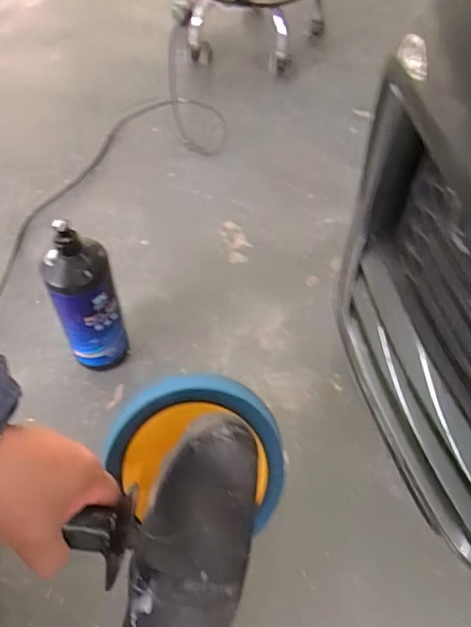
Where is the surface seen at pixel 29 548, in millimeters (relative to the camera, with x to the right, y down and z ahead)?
(-122, 139, 318)

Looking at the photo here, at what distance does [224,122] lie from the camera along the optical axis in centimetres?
111.5

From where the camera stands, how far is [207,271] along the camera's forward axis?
2.955ft

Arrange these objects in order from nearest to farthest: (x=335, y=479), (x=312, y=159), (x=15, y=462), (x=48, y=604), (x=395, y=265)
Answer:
1. (x=15, y=462)
2. (x=395, y=265)
3. (x=48, y=604)
4. (x=335, y=479)
5. (x=312, y=159)

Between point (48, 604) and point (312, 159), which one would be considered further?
point (312, 159)

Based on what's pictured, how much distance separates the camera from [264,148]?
108.7 cm

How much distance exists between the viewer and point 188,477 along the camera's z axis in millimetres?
346

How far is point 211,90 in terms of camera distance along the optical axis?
3.902 feet

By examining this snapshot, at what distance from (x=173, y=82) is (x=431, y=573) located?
98.2cm

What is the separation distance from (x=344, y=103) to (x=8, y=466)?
103.8 cm

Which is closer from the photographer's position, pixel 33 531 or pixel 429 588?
pixel 33 531

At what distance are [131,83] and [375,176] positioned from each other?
88.0 centimetres

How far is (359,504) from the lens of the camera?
0.68 m

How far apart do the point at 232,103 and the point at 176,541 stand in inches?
40.05

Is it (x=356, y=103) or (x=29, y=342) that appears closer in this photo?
(x=29, y=342)

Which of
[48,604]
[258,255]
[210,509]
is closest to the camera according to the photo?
[210,509]

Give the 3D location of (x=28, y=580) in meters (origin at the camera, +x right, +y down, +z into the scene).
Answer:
(-0.231, 0.298, 0.603)

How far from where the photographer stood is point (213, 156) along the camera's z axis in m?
1.04

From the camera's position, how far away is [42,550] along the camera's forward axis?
0.32 m

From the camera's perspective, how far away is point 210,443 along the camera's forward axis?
1.132 feet

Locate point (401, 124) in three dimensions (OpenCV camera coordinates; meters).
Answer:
(0.141, -0.161, 0.452)

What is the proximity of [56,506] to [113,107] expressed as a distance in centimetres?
100.4

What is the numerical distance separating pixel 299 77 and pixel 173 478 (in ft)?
3.54
